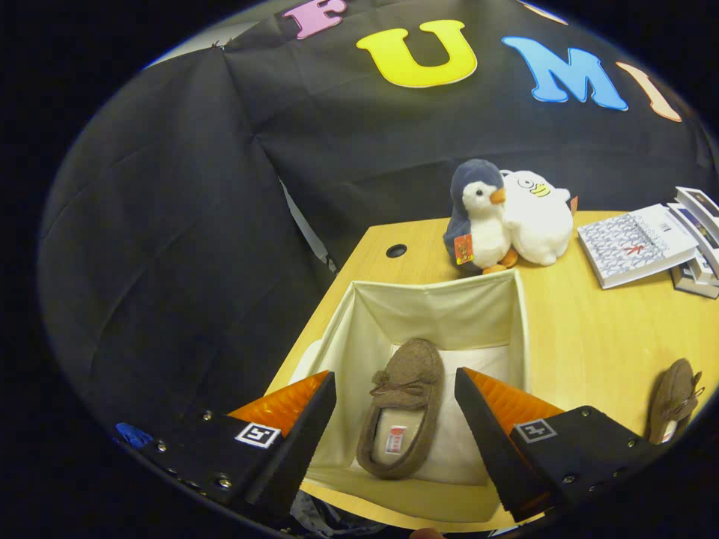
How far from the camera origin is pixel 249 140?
0.695 m

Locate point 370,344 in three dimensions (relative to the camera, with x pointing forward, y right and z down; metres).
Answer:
(0.301, 0.012, 0.110)

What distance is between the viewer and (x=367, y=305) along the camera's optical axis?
293mm

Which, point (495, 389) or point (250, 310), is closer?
point (495, 389)

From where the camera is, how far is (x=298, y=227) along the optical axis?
922mm

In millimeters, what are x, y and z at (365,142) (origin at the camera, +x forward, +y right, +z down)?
(663, 5, -447)

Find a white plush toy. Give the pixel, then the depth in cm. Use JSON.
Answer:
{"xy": [538, 217], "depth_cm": 31.7}

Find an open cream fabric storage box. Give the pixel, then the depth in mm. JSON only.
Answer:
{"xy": [433, 307], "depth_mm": 258}

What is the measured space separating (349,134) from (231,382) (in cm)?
101.5

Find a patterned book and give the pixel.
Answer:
(631,245)

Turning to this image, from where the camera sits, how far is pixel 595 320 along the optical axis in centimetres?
23.1

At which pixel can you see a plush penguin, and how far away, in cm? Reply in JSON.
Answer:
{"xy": [475, 221], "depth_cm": 36.2}

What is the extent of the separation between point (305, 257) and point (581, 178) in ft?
3.256

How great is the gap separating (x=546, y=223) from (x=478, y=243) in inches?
5.04

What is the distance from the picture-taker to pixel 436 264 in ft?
1.649

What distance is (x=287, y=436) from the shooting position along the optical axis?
0.243 ft

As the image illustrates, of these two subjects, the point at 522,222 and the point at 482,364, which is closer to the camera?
the point at 482,364

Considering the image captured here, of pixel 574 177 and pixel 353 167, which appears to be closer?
pixel 574 177

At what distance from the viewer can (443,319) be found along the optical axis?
27.1 cm

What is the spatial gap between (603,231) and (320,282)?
0.941 meters

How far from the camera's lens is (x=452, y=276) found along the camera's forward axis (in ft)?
1.489
